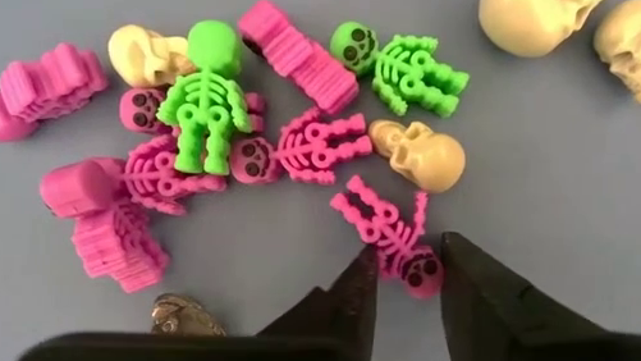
<question>What's the depth to the cream skull at (422,155) in centimeters?</question>
<answer>9</answer>
<question>From where this photo was taken, how far away is the magenta skeleton at (390,232) in centimeters?</question>
<answer>10</answer>
<question>In three-dimensional space, how far apart are the cream skull at (422,155) and the magenta skeleton at (390,232) in centimeters?</question>
<answer>2</answer>
<question>In three-dimensional space, how far apart are point (349,219) and point (485,357) in centimeters?</question>
<answer>5</answer>
<question>How far from the camera would you say point (156,309) is in centimeters?</question>
<answer>11</answer>
<question>Seen from the camera, which is farther off, point (485,357) or point (145,278)?</question>
<answer>point (145,278)</answer>
<question>I want to know how far point (349,219) is from the camera. Report lengths in centimeters.</question>
<answer>10</answer>
